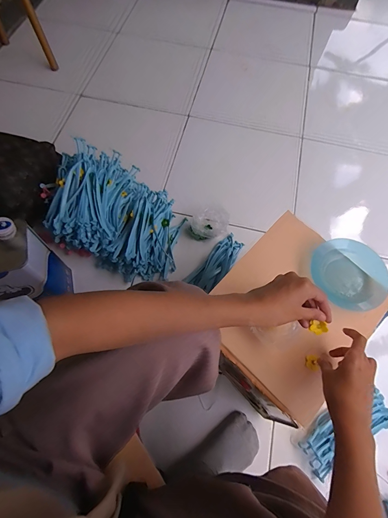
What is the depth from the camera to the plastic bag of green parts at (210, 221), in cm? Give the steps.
Opposite edges: (189, 223), (228, 223)
Real span across the line of sight ≈ 10.9 cm
Span in pixels = 228 − 189 = 39 px
Focal length ≈ 290 px
Distance = focal length × real span / span in pixels = 290 × 10.9 / 39 = 81.1 cm
